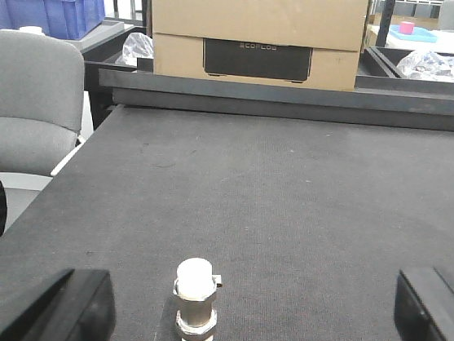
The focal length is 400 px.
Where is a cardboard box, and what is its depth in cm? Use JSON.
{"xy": [241, 61], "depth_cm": 89.5}
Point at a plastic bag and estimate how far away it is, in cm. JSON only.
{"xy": [420, 64], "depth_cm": 166.1}
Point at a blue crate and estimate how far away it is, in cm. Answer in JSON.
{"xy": [66, 19], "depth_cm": 136.3}
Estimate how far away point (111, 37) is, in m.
1.568
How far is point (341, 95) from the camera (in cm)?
90.9
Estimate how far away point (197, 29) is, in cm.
86.3
